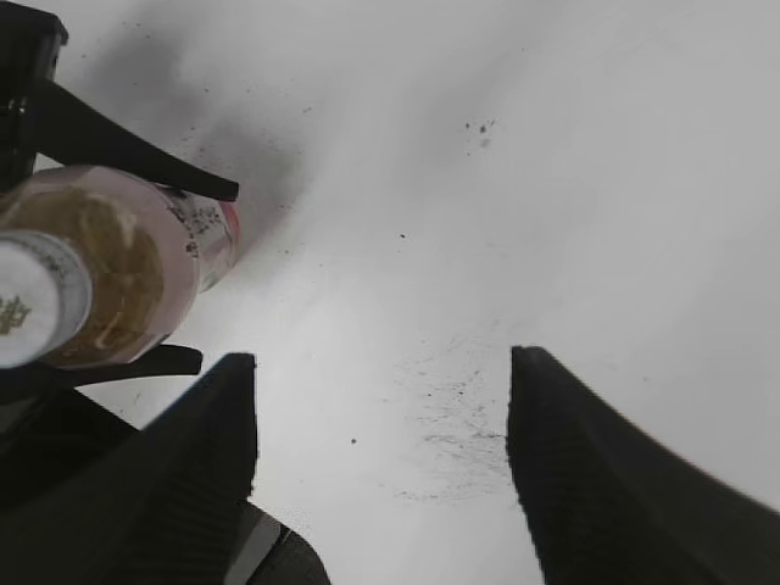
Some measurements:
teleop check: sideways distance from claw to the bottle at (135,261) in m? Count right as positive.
-0.079
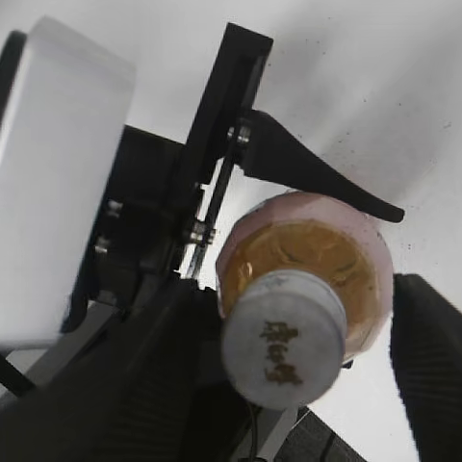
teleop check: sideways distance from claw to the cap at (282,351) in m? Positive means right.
-0.004
